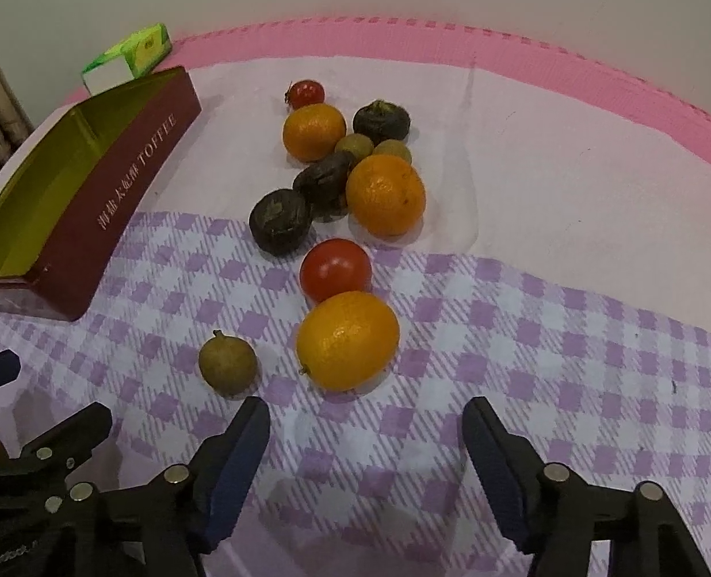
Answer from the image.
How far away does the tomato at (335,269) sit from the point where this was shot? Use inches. 5.8in
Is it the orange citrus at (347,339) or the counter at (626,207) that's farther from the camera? the counter
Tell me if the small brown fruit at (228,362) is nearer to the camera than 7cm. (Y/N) N
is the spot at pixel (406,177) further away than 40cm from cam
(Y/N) N
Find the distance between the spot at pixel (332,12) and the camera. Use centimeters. 40.0cm
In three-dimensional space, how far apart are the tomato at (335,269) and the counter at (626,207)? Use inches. 8.2in
